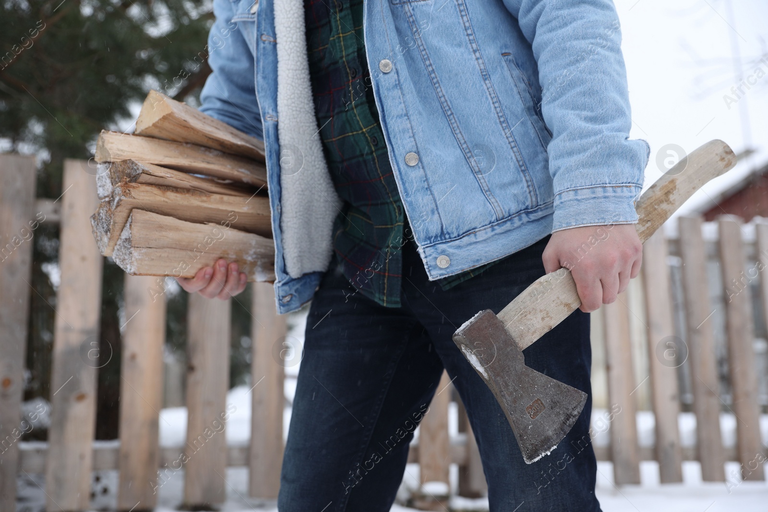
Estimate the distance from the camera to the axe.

I'd estimate 74.9 cm.

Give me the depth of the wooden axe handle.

83.7 cm or so.

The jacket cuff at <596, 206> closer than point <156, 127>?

yes

